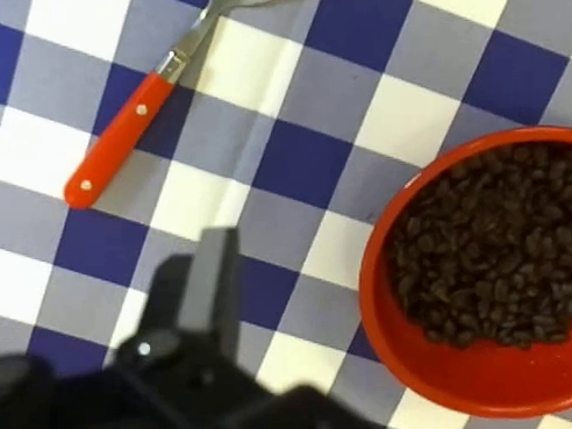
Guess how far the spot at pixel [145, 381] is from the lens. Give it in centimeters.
Approximately 11.0 cm
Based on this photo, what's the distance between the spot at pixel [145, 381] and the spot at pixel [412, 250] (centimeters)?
Approximately 36.1 cm
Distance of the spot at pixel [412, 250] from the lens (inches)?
Approximately 18.1 in
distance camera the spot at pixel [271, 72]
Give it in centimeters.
Approximately 43.0 cm
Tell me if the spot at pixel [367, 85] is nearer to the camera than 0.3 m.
No
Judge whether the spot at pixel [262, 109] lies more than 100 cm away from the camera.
No
